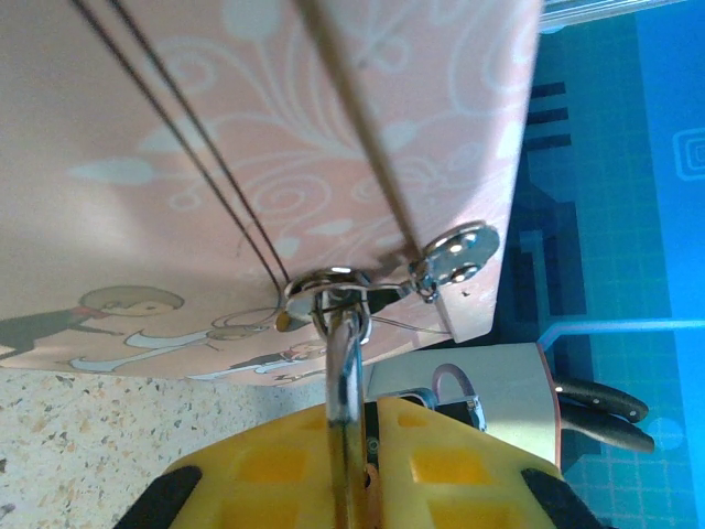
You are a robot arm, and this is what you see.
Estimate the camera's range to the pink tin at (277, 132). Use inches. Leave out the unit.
1.9
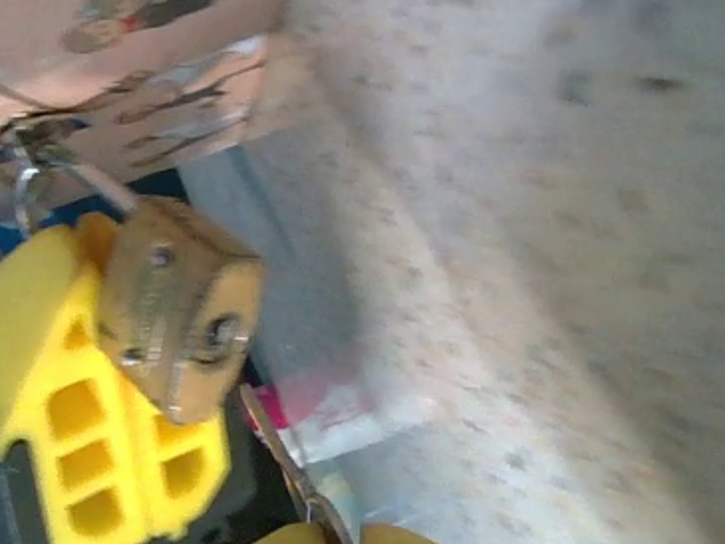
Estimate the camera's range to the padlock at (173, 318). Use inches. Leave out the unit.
4.8
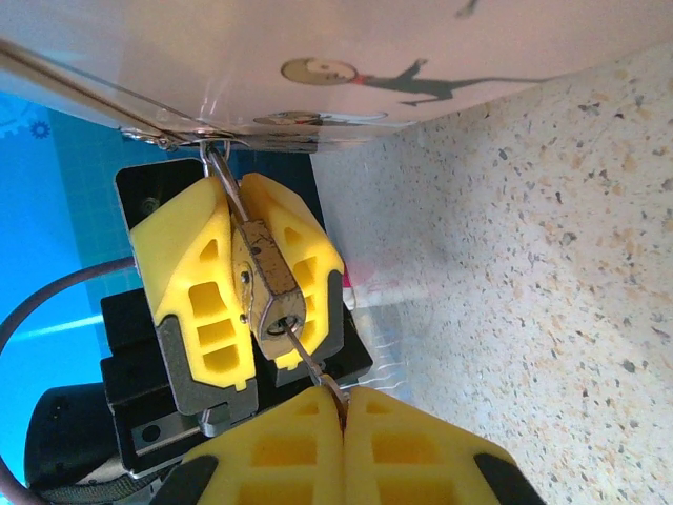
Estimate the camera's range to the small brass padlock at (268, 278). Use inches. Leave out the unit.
4.0
